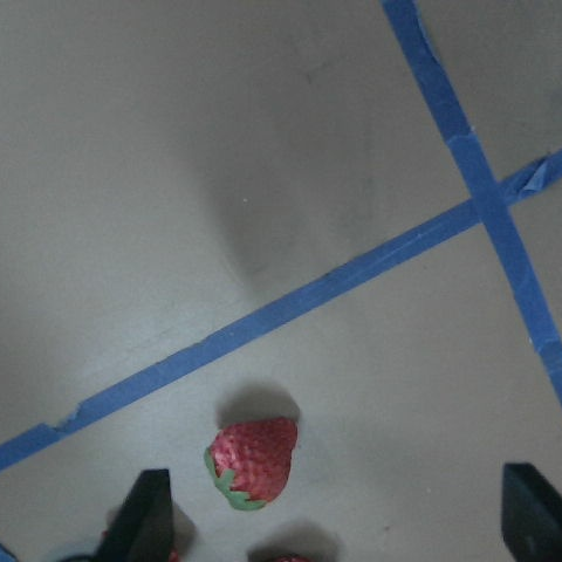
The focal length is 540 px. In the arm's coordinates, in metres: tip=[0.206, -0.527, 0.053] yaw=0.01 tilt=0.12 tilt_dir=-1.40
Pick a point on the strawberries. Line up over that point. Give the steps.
Strawberries: pixel (252, 460)
Spot straight below the gripper: (321, 397)
Error right in the picture ≈ -0.026 m
Error up in the picture ≈ -0.011 m
Picture right, in the arm's axes = (cos(yaw), sin(yaw)) = (cos(0.01), sin(0.01)) = (1.000, 0.010)
Picture up, in the arm's axes = (-sin(yaw), cos(yaw)) = (-0.010, 1.000)
Move = error right · picture right + error up · picture up = -0.026 · (1.000, 0.010) + (-0.011) · (-0.010, 1.000) = (-0.026, -0.011) m
Target = tip + move = (0.206, -0.527) + (-0.026, -0.011) = (0.180, -0.538) m
Length of the move = √((-0.026)² + (-0.011)²) = 0.028 m
Lined up before the move (within 0.02 m)? 0.028 ≥ 0.02, so no
